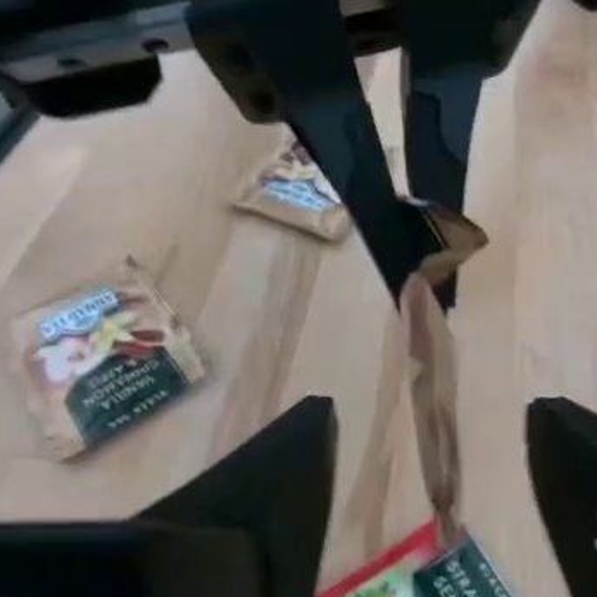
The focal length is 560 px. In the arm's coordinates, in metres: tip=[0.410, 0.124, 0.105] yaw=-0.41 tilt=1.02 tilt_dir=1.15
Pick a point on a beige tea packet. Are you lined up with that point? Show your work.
Beige tea packet: pixel (107, 364)
Going straight down, the gripper lands at: (402, 555)
Offset right in the picture ≈ -0.119 m
Offset up in the picture ≈ 0.070 m
Picture right, in the arm's axes = (cos(yaw), sin(yaw)) = (cos(-0.41), sin(-0.41)) = (0.917, -0.399)
Picture up, in the arm's axes = (-sin(yaw), cos(yaw)) = (0.399, 0.917)
Move = offset right * picture right + offset up * picture up = -0.119 * (0.917, -0.399) + 0.070 * (0.399, 0.917) = (-0.081, 0.112) m
New position = tip + move = (0.410, 0.124) + (-0.081, 0.112) = (0.329, 0.236) m
Length of the move = sqrt((-0.081)^2 + 0.112^2) = 0.138 m
Lined up (within 0.02 m)? 0.138 >= 0.02, so no
